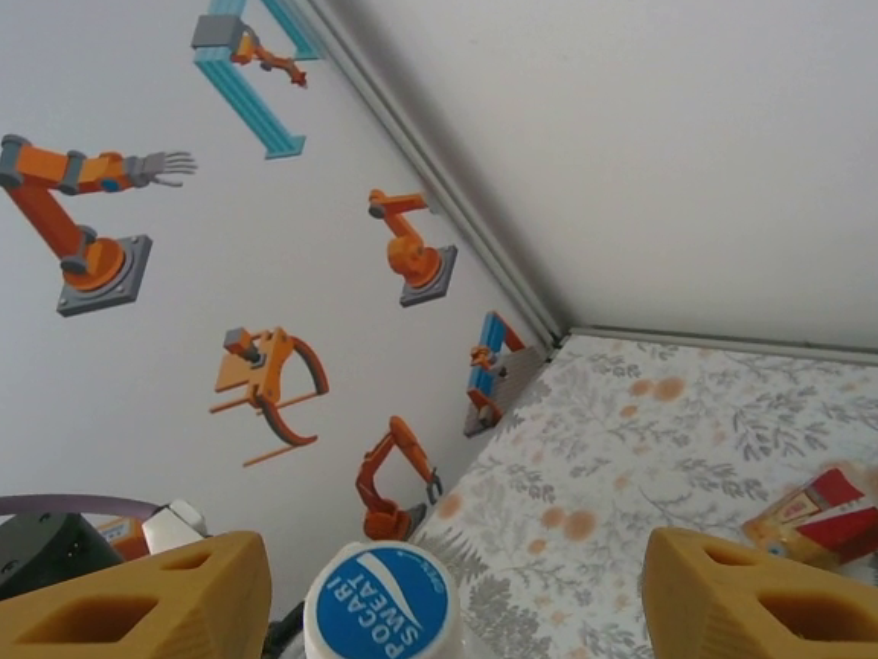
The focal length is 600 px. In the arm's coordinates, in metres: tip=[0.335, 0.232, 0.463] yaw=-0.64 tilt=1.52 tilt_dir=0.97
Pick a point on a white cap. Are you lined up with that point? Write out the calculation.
White cap: at (381, 623)
Going straight down, the gripper lands: below the picture
Gap right in the picture ~ -0.024 m
Gap up in the picture ~ 0.004 m
Picture right, in the arm's axes = (cos(yaw), sin(yaw)) = (cos(-0.64), sin(-0.64)) = (0.802, -0.597)
Picture up, in the arm's axes = (-sin(yaw), cos(yaw)) = (0.597, 0.802)
Move = gap right * picture right + gap up * picture up = -0.024 * (0.802, -0.597) + 0.004 * (0.597, 0.802) = (-0.017, 0.018) m
Goal = tip + move = (0.335, 0.232) + (-0.017, 0.018) = (0.318, 0.250) m
Length of the move = sqrt((-0.017)**2 + 0.018**2) = 0.025 m
Lined up (within 0.02 m)? 0.025 >= 0.02, so no
